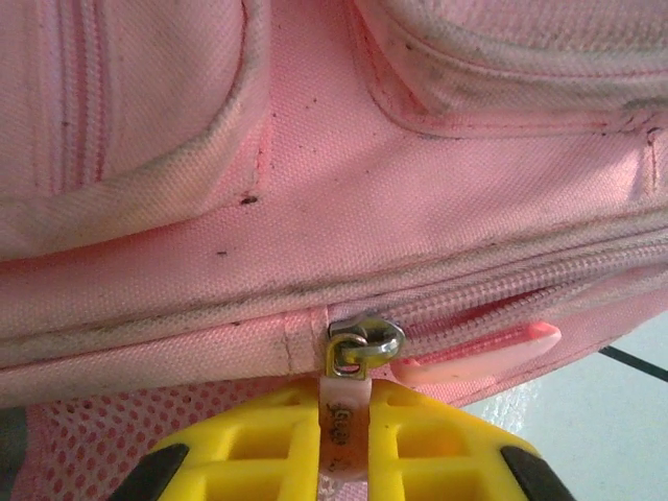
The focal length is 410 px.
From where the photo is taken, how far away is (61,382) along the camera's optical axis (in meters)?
0.075

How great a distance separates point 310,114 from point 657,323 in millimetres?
148

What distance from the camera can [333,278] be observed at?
0.077m

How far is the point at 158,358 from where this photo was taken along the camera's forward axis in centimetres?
7.5

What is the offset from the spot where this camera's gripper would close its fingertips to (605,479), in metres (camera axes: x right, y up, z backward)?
(0.089, -0.041, -0.042)

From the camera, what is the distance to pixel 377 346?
0.074 metres

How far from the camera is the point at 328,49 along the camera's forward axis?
0.084 metres

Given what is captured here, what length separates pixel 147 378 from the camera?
0.075 meters

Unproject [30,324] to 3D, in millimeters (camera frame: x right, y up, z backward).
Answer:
(-54, -13, -73)

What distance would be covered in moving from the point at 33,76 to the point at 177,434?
0.220 feet

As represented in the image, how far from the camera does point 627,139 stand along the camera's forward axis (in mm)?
88

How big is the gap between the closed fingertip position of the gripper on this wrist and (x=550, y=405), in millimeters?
88

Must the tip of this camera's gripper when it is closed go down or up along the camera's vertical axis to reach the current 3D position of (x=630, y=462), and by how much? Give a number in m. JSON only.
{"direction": "down", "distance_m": 0.036}

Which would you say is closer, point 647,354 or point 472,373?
point 472,373

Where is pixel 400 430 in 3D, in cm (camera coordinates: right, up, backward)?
(1.2, -3.0, -7.0)

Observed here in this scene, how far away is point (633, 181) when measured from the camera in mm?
87

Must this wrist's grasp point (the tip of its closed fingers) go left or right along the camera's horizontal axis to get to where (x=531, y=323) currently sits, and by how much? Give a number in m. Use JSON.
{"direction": "right", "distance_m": 0.041}

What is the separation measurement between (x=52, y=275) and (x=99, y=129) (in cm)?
2.8

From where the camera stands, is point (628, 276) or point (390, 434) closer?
point (390, 434)

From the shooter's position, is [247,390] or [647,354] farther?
[647,354]

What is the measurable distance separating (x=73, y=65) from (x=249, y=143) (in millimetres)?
34

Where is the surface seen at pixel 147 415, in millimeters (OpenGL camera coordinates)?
(-40, -35, -88)

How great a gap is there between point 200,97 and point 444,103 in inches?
1.79

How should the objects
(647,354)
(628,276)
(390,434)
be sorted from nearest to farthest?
(390,434), (628,276), (647,354)

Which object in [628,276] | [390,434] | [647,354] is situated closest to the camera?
[390,434]

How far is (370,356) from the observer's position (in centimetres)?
7.4
